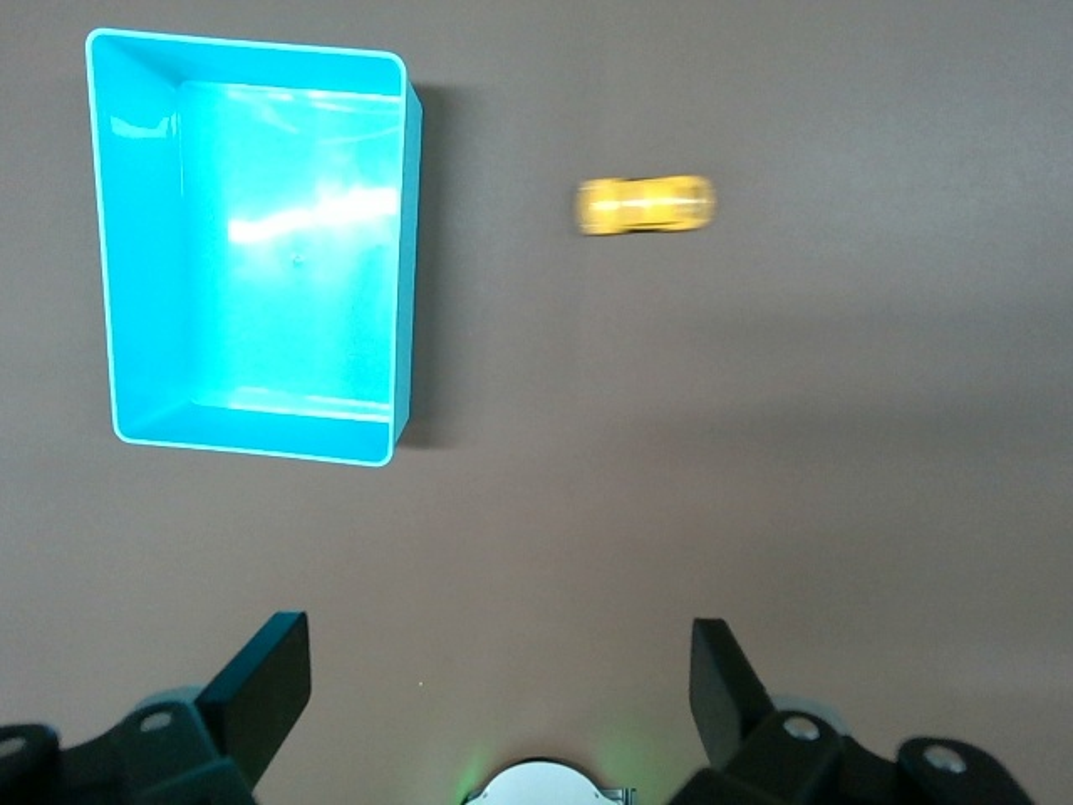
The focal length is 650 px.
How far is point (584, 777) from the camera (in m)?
0.730
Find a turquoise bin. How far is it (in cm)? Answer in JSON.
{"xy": [259, 163], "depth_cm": 58.8}
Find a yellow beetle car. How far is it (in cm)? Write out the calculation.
Location: (668, 202)
Edge pixels: (577, 207), (716, 201)
Size in pixels = √((716 − 577)² + (207 − 201)²) = 139 px
Physical size ≈ 12.5 cm
Distance = focal length × physical size / size in pixels = 650 × 12.5 / 139 = 58.5 cm
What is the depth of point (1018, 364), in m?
0.607
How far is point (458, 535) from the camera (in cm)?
67.0
